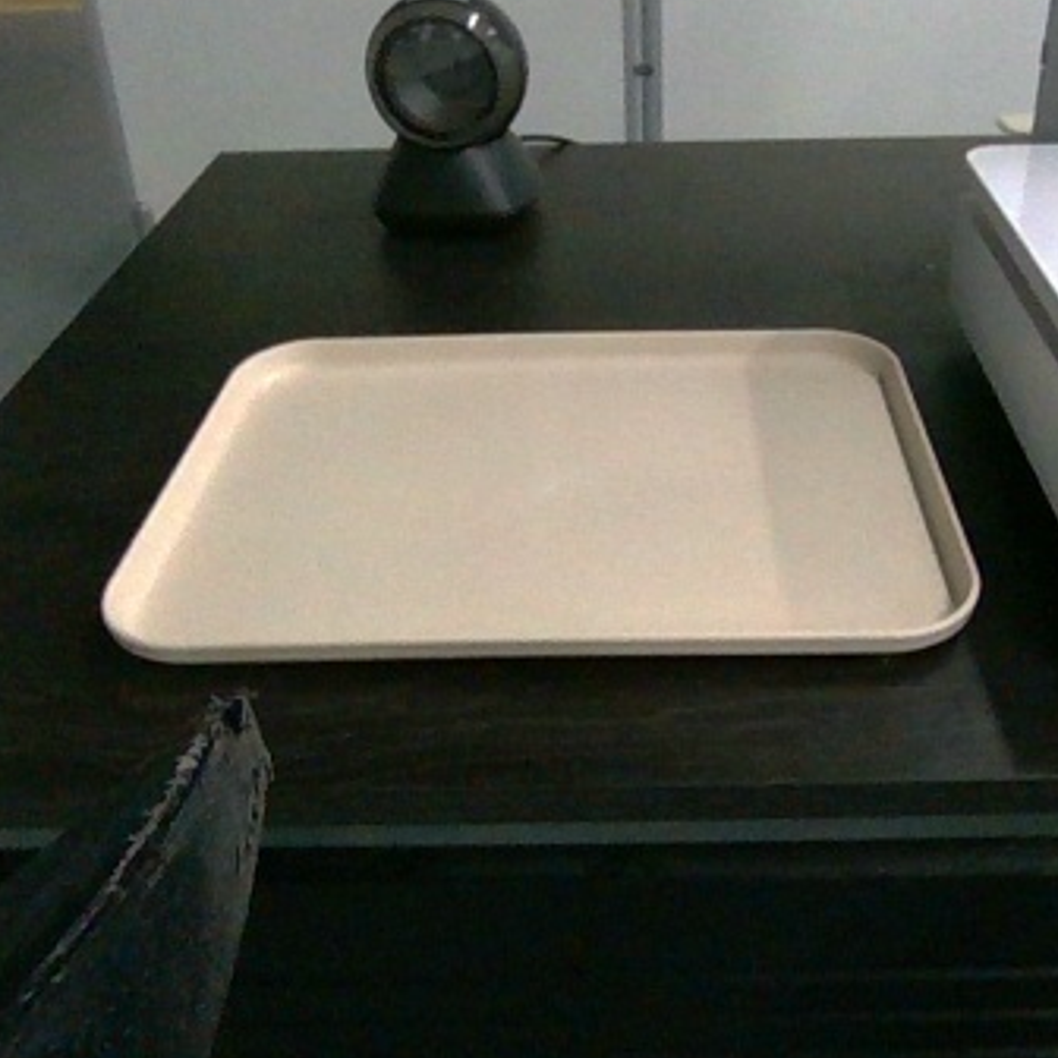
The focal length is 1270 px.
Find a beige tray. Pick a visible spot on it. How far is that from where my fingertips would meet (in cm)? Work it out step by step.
Where the fingertips would meet: pixel (762, 715), depth ≈ 10.0 cm
Beige tray: pixel (439, 495), depth ≈ 50.5 cm
Ahead = object depth - fingertip depth = 50.5 - 10.0 = 40.5 cm
Right of the fingertips ≈ -9.3 cm
Down from the fingertips ≈ 0.4 cm
Total distance = √(ahead² + right² + down²) = √(40.5² + (-9.3)² + 0.4²) = 41.6 cm
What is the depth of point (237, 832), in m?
0.09
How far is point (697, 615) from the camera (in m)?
0.44
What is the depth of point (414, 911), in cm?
38.1
